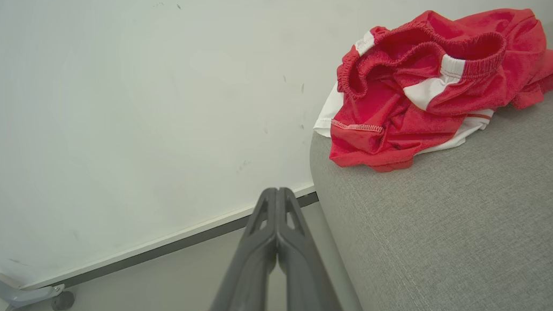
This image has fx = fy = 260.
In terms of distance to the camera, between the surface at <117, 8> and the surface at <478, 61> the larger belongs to the surface at <117, 8>.
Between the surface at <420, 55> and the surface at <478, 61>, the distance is 63 mm.
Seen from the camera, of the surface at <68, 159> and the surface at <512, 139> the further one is the surface at <68, 159>.
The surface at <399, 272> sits 227 mm from the camera.
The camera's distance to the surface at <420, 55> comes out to 283 mm.
